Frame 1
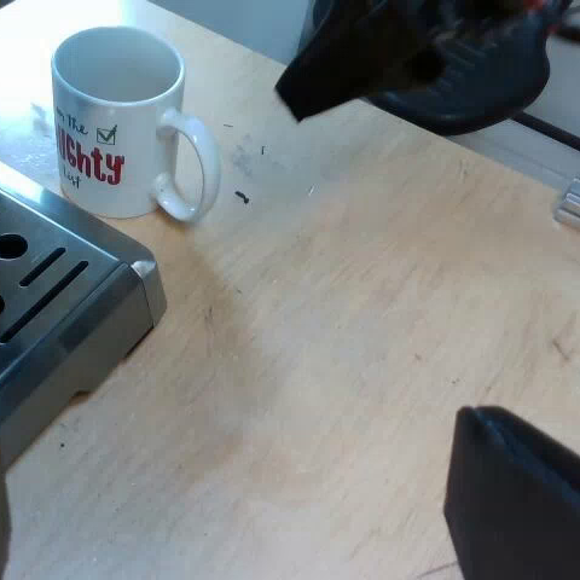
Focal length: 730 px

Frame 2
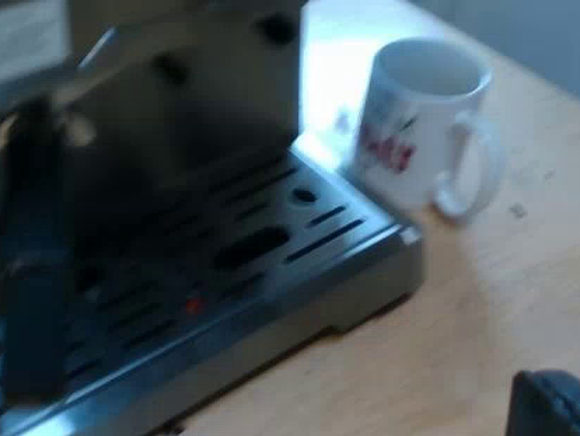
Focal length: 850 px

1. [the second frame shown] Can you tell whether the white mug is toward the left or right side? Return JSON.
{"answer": "right"}
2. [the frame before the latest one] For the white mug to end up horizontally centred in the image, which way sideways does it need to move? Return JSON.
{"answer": "right"}
